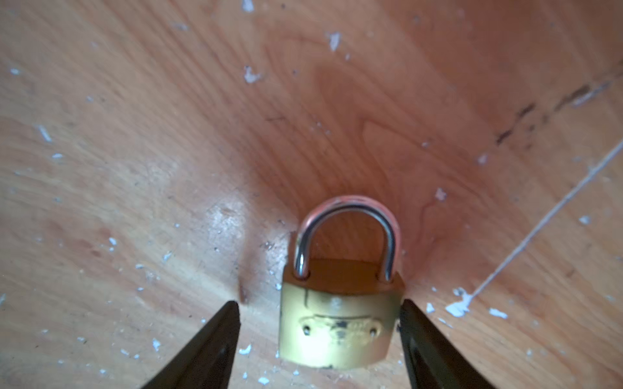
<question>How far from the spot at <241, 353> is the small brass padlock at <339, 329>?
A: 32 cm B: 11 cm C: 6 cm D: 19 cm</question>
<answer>C: 6 cm</answer>
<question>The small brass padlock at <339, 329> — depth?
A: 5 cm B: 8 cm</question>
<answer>B: 8 cm</answer>
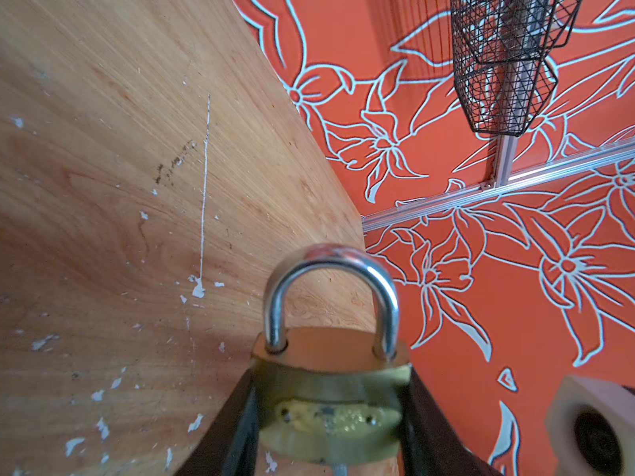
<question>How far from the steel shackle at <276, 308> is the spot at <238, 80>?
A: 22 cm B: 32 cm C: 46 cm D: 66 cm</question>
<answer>B: 32 cm</answer>
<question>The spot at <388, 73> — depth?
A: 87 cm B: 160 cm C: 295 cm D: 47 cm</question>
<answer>D: 47 cm</answer>
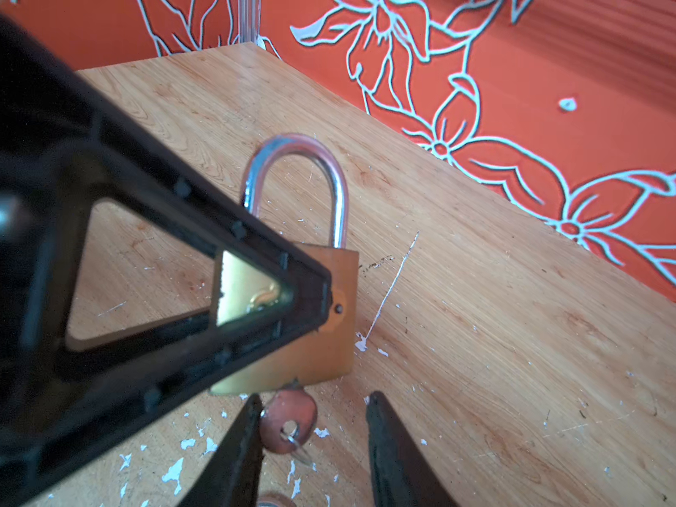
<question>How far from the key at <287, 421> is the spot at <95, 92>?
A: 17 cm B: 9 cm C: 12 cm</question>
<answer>B: 9 cm</answer>
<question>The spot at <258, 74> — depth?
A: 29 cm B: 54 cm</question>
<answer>B: 54 cm</answer>
